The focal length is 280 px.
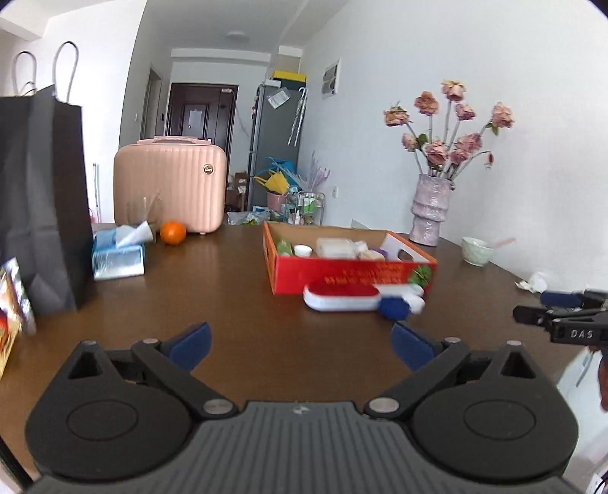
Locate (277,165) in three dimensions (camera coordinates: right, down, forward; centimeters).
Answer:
(-24.9, -91.8, 281.7)

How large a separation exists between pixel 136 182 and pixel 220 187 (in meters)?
0.220

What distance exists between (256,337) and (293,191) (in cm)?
237.1

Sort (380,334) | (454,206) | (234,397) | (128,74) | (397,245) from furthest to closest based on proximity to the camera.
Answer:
(128,74) → (454,206) → (397,245) → (380,334) → (234,397)

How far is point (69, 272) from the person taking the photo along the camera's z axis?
0.303m

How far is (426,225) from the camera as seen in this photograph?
89.9 cm

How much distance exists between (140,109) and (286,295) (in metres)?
3.458

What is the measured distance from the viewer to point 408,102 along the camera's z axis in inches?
50.21

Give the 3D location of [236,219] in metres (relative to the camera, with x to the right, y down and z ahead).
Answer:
(-0.699, -0.376, 2.979)

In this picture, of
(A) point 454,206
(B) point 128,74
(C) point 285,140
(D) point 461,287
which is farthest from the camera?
(C) point 285,140

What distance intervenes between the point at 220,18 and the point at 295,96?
1458mm

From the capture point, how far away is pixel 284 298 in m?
0.464

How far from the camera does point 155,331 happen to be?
12.93 inches

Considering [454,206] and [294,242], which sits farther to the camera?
[454,206]

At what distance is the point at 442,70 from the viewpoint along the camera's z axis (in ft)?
3.240

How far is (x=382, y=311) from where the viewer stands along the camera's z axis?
43.8 centimetres

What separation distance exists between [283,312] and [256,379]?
0.490 feet

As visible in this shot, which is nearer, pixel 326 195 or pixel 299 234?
pixel 299 234

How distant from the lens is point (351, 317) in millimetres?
430

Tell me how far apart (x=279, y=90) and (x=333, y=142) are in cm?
123.8

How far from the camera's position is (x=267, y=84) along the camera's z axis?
282.7 centimetres

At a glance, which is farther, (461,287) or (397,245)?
(397,245)

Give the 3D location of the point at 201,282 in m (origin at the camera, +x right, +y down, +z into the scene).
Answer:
(-0.179, 0.049, 0.480)
